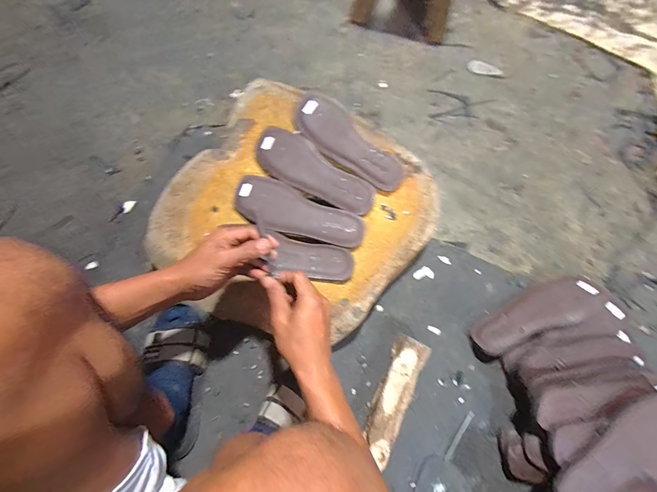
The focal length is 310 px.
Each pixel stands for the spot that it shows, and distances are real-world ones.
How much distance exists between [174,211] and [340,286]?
1.101ft

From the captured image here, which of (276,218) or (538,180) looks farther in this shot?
(538,180)

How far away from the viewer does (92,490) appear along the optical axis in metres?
0.272

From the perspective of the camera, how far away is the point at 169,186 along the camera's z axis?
57.0 centimetres

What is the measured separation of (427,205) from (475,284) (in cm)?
19.5

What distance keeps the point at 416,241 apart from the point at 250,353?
1.228 feet

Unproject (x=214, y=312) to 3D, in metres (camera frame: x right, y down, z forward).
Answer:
(-0.206, 0.120, 0.564)

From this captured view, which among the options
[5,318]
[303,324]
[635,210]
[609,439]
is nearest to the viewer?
[5,318]

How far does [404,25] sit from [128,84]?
72.6 centimetres

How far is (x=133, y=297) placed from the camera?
37.2 centimetres

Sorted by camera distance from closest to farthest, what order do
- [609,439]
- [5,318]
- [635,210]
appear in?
1. [5,318]
2. [609,439]
3. [635,210]

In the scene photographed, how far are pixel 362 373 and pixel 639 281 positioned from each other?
58.6 cm

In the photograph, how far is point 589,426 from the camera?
0.490 m

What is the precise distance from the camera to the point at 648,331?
0.612m

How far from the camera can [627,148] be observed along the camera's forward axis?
0.692m

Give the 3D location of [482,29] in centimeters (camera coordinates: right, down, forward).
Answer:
(38.7, -54.6, 78.7)

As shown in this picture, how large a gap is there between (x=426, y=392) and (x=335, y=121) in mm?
532

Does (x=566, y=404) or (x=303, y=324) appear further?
(x=566, y=404)

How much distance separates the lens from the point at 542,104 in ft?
2.505

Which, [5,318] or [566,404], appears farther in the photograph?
[566,404]

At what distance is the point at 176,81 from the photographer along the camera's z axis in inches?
29.65

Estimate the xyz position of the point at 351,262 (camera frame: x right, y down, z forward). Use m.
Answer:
(0.041, 0.030, 0.560)

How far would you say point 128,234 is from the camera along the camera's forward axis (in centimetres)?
62.6
